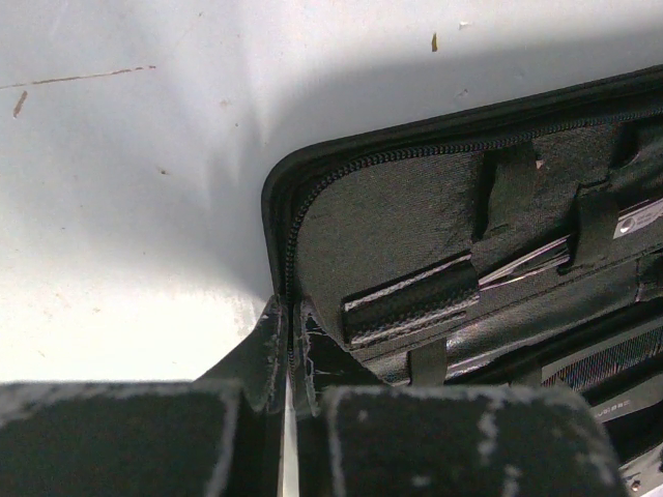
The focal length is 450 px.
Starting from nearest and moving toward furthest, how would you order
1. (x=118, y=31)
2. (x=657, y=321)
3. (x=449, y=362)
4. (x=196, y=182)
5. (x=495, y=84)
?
(x=118, y=31) < (x=196, y=182) < (x=495, y=84) < (x=449, y=362) < (x=657, y=321)

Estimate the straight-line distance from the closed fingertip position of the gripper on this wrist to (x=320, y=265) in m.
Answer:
0.016

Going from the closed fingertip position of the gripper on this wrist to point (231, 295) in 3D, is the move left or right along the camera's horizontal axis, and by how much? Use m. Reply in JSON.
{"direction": "left", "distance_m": 0.020}

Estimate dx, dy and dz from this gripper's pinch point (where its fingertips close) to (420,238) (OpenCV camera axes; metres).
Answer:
(0.044, -0.023, 0.012)

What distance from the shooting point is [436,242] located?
16.5cm

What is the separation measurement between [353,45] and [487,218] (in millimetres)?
80

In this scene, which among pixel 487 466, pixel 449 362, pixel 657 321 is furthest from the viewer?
pixel 657 321

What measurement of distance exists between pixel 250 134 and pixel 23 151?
5.6 cm

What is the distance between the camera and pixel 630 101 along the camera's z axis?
16.8 cm

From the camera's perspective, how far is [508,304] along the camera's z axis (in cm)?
20.0

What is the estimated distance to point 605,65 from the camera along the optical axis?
16.8 cm

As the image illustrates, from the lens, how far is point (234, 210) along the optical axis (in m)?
0.131

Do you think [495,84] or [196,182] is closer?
[196,182]

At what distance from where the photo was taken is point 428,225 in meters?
0.160

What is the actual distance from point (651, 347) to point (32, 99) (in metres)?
0.294

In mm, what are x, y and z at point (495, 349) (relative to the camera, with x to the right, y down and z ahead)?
(75, 46, 210)

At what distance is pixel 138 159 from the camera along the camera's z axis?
0.368 feet

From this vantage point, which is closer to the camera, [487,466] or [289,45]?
[487,466]

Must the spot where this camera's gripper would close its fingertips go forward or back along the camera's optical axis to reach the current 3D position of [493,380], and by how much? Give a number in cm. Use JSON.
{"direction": "forward", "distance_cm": 6.3}

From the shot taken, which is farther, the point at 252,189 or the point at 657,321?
the point at 657,321

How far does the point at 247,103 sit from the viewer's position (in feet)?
0.387

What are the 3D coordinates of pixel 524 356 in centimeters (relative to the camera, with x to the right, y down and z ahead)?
(9.1, 5.2, 21.8)

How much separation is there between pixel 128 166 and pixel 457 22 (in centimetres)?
10.3

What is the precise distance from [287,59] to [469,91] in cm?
6.4

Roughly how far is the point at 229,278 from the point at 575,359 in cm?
18.0

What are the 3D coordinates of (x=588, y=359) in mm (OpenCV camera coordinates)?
(128, 56, 231)

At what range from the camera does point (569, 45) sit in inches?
6.14
